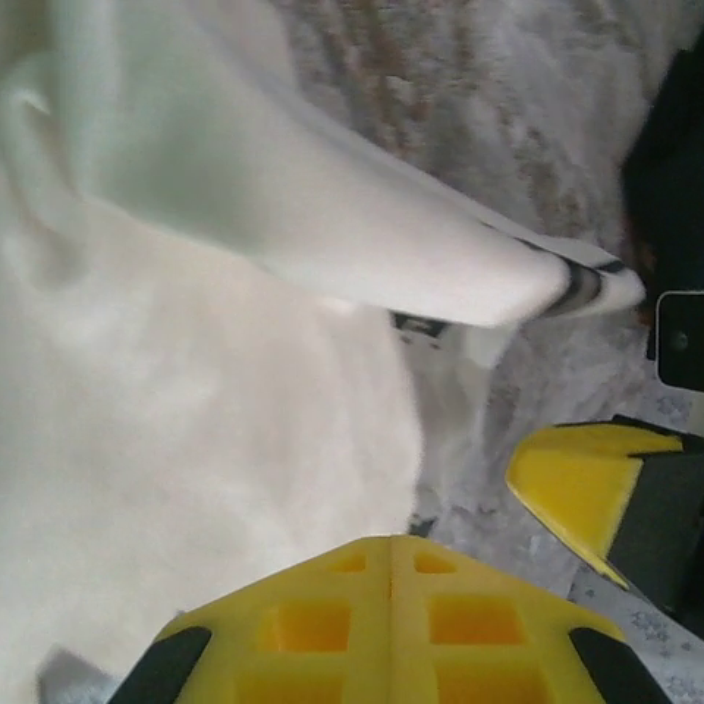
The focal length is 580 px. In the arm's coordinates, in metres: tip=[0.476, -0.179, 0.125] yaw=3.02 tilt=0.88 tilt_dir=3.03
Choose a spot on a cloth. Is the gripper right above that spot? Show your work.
Cloth: at (162, 407)
Spot straight below the gripper: (176, 435)
Offset right in the image ≈ -0.002 m
Offset up in the image ≈ 0.008 m
Image right, in the arm's axes = (cos(yaw), sin(yaw)) = (cos(3.02), sin(3.02)) = (-0.993, 0.121)
Image up, in the arm's axes = (-sin(yaw), cos(yaw)) = (-0.121, -0.993)
Move = offset right * image right + offset up * image up = -0.002 * (-0.993, 0.121) + 0.008 * (-0.121, -0.993) = (0.001, -0.008) m
New position = tip + move = (0.476, -0.179) + (0.001, -0.008) = (0.477, -0.187) m
Distance to move = sqrt(0.001^2 + (-0.008)^2) = 0.008 m
Lined up (within 0.02 m)? 0.008 < 0.02, so yes
